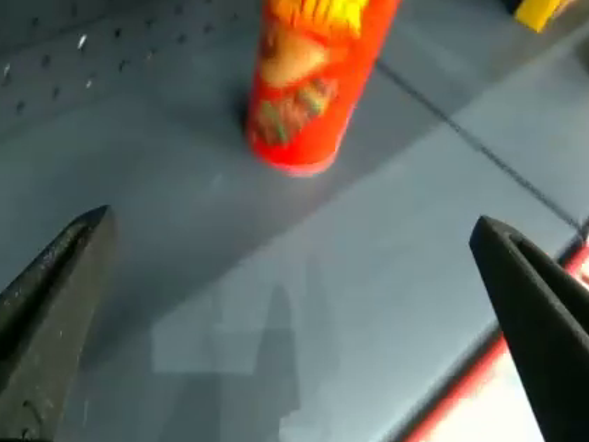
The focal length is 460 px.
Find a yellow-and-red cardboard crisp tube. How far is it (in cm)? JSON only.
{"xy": [323, 28], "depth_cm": 21.8}
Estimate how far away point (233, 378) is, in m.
0.235
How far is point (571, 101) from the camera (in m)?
0.369
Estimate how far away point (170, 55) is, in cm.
32.8
